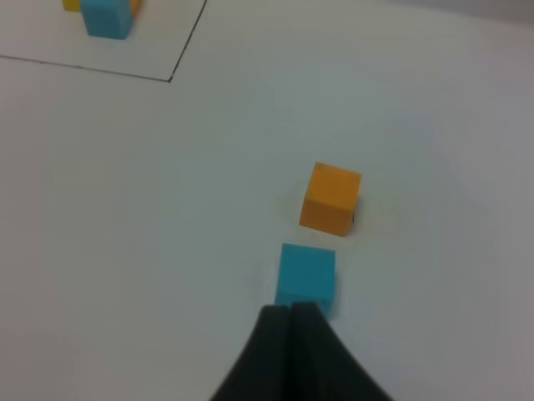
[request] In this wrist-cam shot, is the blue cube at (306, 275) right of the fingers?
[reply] Yes.
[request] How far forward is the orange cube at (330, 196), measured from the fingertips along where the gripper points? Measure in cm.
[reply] Approximately 27.0 centimeters.
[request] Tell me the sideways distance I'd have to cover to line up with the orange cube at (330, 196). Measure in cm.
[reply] 5.4 centimeters right.
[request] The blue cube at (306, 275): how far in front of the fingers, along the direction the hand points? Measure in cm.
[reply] Approximately 21.0 centimeters.
